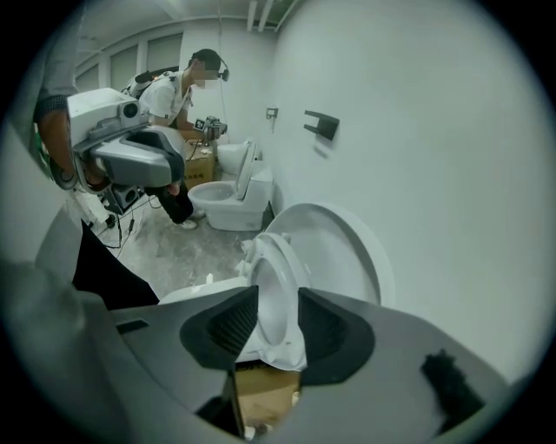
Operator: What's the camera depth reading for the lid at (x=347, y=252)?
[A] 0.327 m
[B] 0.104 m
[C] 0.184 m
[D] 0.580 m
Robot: [C]
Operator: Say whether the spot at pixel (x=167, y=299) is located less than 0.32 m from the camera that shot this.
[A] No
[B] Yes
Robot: [A]
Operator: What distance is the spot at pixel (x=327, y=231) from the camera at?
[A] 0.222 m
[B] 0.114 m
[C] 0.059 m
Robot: [A]
